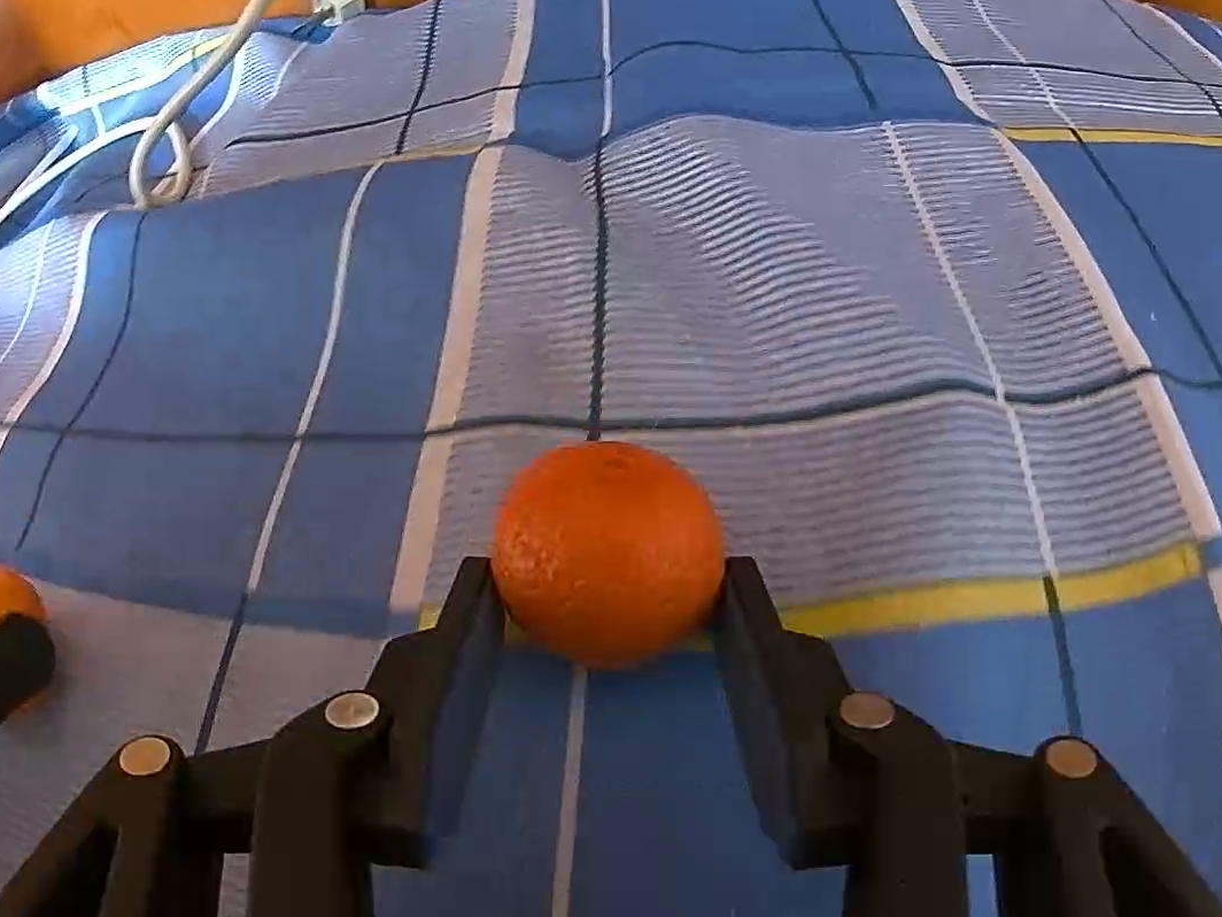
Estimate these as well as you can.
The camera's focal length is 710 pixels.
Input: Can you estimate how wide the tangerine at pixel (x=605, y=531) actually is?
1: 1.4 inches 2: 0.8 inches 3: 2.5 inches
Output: 1
